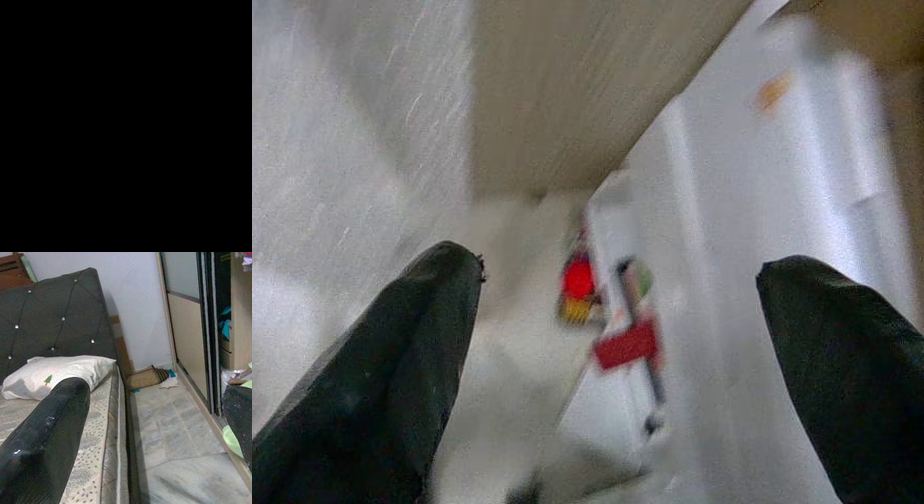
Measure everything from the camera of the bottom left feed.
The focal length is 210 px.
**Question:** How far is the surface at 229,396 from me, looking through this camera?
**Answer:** approx. 95 mm

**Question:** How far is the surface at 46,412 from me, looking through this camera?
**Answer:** approx. 70 mm

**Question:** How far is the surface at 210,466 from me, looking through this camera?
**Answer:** approx. 964 mm

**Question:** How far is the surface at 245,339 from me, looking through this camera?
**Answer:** approx. 937 mm

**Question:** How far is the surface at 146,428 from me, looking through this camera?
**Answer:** approx. 1326 mm

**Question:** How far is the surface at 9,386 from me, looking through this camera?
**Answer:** approx. 1206 mm

